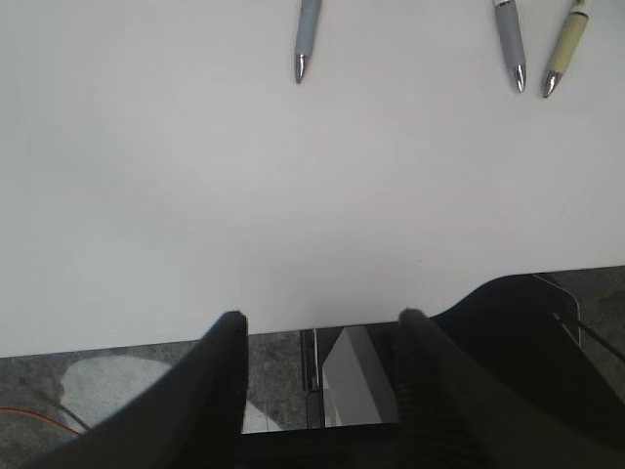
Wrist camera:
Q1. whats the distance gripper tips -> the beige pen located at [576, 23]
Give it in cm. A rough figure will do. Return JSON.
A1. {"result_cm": 29}

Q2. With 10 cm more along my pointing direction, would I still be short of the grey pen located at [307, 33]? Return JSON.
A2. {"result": true}

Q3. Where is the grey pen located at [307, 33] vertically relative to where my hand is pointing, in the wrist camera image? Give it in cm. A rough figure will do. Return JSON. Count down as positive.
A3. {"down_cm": -7}

